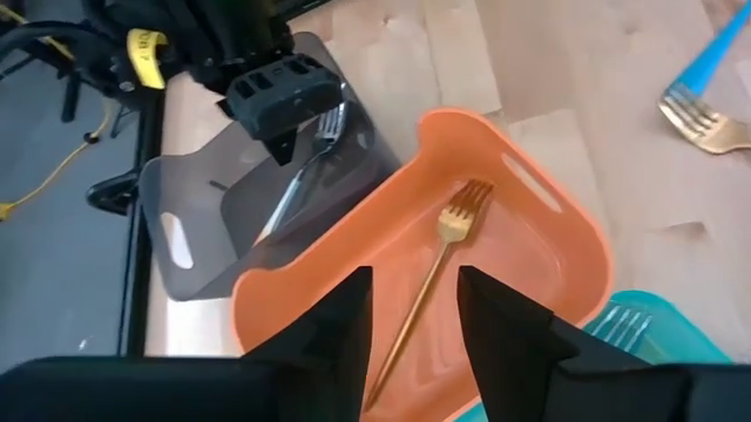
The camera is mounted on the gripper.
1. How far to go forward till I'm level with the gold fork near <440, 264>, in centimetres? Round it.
15 centimetres.
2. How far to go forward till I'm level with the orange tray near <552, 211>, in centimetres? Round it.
10 centimetres.
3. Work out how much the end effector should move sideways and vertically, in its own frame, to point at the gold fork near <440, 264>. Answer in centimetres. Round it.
3 centimetres right and 7 centimetres down.
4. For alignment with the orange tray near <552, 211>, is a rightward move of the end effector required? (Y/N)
Y.
